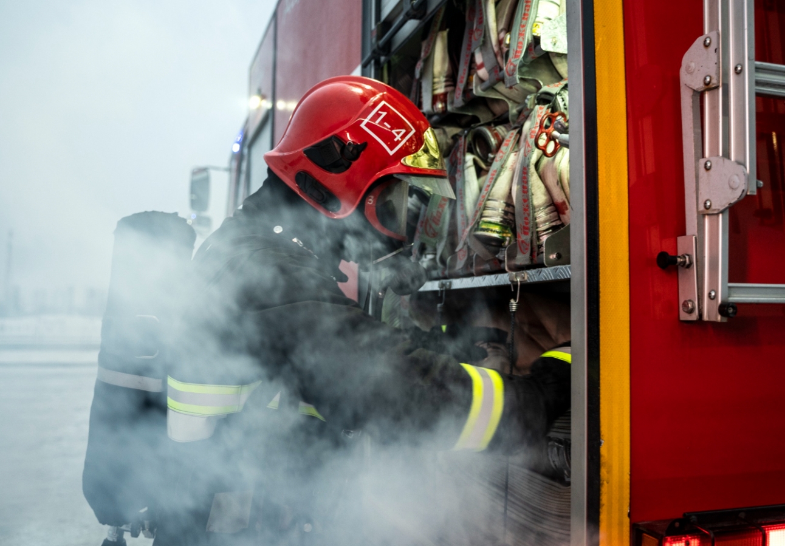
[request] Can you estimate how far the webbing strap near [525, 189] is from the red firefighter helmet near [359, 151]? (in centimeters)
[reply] 33.7 cm
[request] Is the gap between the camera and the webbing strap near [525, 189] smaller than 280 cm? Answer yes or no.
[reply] Yes
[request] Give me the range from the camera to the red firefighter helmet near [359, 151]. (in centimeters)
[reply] 123.5 cm
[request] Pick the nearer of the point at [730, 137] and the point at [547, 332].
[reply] The point at [730, 137]
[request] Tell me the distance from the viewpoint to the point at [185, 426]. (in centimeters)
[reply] 102.5 cm
